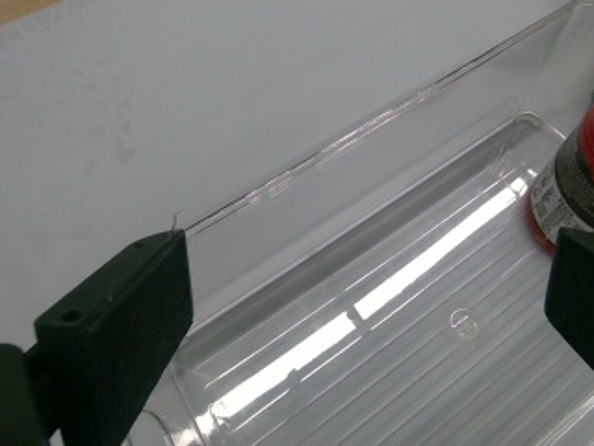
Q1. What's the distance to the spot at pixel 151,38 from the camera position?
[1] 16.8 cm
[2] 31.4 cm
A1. [2] 31.4 cm

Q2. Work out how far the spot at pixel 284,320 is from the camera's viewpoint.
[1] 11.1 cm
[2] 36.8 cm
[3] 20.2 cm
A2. [3] 20.2 cm

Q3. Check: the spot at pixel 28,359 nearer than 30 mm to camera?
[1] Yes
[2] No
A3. [2] No

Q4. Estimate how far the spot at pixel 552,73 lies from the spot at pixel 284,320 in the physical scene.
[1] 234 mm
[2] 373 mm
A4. [1] 234 mm

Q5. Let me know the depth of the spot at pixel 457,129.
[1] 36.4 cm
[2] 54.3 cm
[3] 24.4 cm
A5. [3] 24.4 cm

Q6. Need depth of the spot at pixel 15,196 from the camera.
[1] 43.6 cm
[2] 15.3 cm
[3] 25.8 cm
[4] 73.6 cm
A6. [3] 25.8 cm

